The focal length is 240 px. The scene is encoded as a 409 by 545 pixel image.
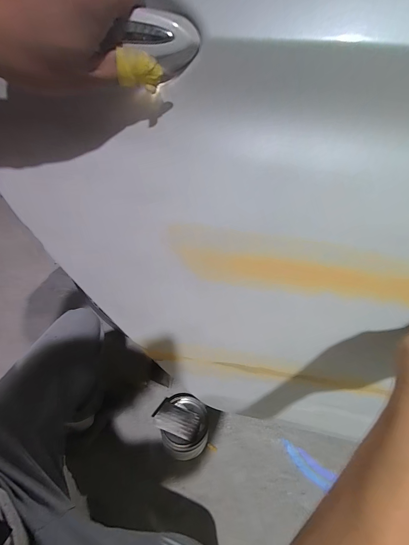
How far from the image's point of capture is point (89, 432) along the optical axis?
719 mm

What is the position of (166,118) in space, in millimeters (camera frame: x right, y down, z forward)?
(-37, -149, 240)

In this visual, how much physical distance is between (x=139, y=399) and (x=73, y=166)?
0.81 metres

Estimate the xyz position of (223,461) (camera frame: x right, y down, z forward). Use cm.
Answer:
(6.0, 58.4, 69.1)

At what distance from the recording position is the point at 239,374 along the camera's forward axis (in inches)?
15.41

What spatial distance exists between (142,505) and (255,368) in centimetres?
58.1

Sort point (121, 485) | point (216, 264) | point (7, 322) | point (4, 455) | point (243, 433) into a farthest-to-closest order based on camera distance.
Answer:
point (7, 322), point (243, 433), point (121, 485), point (4, 455), point (216, 264)

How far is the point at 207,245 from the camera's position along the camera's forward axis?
263mm

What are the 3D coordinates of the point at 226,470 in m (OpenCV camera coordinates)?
(0.068, 0.596, 0.671)

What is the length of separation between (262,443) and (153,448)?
347mm

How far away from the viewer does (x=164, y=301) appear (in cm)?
32.0

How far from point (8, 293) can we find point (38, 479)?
3.966 ft

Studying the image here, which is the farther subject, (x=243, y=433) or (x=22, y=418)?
(x=243, y=433)

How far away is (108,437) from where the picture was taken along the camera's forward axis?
71.9 cm

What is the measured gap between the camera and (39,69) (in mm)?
181

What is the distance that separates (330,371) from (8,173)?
488mm

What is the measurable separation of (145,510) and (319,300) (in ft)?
2.40

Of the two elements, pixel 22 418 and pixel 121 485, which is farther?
pixel 121 485

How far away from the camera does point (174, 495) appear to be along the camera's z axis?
0.61 m

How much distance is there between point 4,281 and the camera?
128.5 centimetres

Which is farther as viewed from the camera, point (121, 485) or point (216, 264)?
point (121, 485)

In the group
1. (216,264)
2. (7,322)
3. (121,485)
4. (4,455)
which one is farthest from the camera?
(7,322)

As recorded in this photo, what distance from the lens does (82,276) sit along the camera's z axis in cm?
32.0
